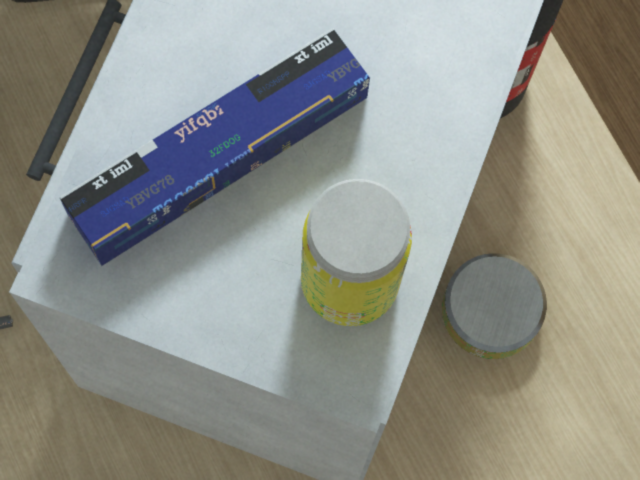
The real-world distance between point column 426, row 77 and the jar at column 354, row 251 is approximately 198 millimeters.
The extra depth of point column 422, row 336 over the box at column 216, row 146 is 326 millimeters.
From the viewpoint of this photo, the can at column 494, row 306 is 1200 millimeters away.
